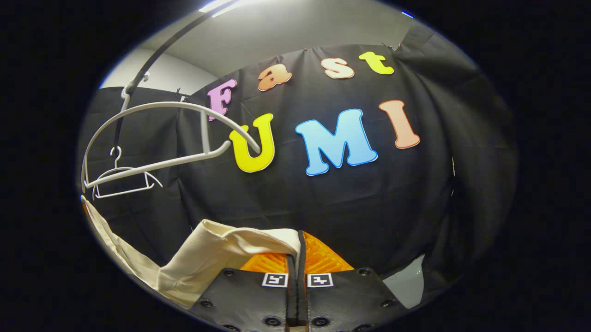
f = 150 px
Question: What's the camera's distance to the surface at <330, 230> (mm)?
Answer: Roughly 685 millimeters

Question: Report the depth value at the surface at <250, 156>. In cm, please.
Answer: Roughly 74.8 centimeters

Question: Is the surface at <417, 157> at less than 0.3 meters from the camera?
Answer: Nope

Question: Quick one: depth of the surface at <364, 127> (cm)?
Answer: Roughly 65.1 centimeters

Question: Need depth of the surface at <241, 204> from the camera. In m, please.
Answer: Roughly 0.722 meters

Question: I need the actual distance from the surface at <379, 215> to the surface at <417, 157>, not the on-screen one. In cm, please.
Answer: Roughly 40.0 centimeters

